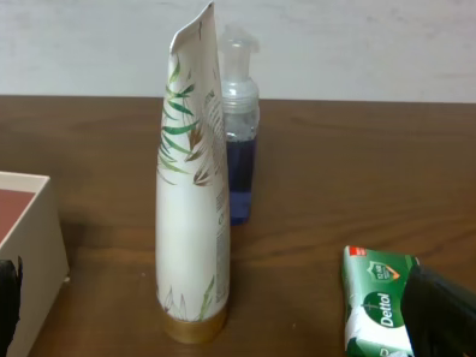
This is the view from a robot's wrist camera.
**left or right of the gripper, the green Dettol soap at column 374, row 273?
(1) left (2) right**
(2)

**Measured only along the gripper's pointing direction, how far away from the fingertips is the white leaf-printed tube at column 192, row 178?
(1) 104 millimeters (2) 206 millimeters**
(1)

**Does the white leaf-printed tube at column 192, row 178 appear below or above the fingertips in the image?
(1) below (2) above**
(2)

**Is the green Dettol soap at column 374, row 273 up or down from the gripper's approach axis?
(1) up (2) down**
(2)

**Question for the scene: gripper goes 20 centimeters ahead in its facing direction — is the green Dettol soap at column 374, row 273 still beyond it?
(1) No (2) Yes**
(1)

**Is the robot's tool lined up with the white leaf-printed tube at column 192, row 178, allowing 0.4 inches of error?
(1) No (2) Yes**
(1)

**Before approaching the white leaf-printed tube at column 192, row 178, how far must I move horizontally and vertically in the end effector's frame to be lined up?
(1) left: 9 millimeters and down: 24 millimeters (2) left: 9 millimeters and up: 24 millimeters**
(1)

